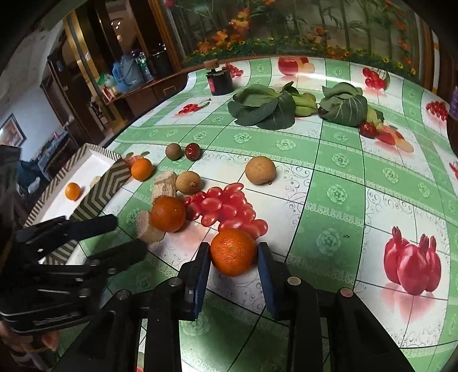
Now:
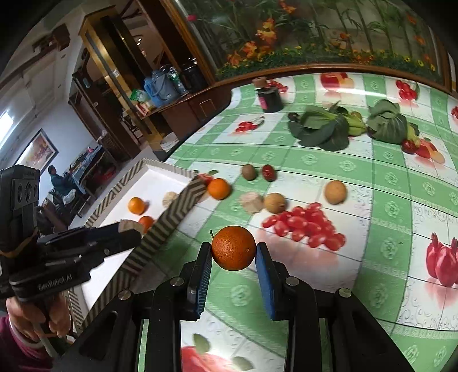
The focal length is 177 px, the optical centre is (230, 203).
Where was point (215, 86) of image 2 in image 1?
[181, 73]
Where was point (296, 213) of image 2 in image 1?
[212, 195]
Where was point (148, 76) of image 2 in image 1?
[117, 61]
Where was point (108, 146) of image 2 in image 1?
[74, 132]
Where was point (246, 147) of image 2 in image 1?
[182, 128]
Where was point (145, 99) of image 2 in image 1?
[112, 84]
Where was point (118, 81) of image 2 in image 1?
[89, 65]
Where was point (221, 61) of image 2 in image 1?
[191, 48]
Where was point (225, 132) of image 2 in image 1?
[169, 115]
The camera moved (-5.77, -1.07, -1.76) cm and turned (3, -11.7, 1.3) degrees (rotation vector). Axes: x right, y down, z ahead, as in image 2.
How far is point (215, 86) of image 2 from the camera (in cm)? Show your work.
In image 1: (181, 73)
Lens distortion: too large to triangulate
Estimated depth: about 115.3 cm
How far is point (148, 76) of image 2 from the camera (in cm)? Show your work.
In image 1: (117, 61)
Lens distortion: too large to triangulate
Estimated depth: about 128.2 cm
